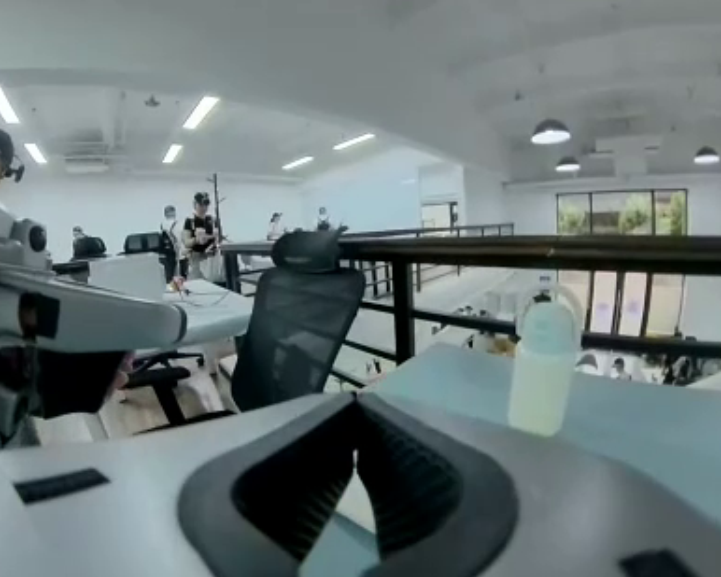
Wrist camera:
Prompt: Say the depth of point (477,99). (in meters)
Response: 4.181

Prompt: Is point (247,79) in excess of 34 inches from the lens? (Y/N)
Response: Y

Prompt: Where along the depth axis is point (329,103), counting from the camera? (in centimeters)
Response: 226.9

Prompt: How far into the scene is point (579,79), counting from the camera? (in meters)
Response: 3.041

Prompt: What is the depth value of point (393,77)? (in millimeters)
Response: 2752

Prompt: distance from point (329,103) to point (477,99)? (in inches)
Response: 137.8

